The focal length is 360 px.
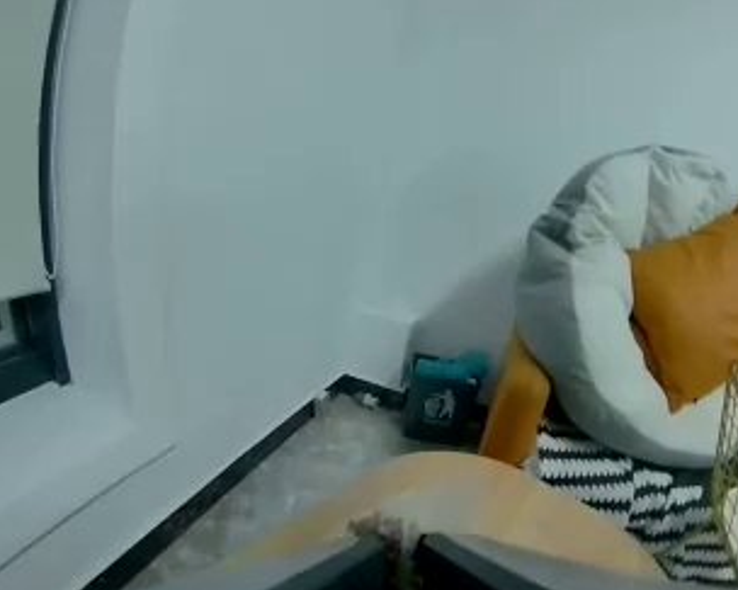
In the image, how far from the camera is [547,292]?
0.765m

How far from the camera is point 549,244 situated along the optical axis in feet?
2.715

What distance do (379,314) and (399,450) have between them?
0.532 metres

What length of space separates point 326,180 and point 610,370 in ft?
2.833

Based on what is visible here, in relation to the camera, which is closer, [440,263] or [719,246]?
[719,246]

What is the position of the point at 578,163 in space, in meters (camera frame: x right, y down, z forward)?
(0.732, -0.482, 1.167)

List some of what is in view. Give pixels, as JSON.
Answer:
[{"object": "thin brownish tea bag", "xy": [394, 552]}]

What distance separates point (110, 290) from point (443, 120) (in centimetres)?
120.4

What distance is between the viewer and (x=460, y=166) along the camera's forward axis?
130.9 centimetres

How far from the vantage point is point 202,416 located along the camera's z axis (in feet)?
2.553

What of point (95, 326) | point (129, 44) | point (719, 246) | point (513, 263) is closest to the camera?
point (129, 44)

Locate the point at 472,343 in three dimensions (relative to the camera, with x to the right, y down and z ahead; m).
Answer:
(0.414, 0.191, 1.418)

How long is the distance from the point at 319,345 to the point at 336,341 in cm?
13.7

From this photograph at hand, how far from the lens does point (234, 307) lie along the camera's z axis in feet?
2.628

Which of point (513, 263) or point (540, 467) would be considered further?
point (513, 263)

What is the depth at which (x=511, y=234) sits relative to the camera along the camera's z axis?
51.14 inches

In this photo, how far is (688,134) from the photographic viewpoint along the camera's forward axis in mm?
999

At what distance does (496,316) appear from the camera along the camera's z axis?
137.0 cm
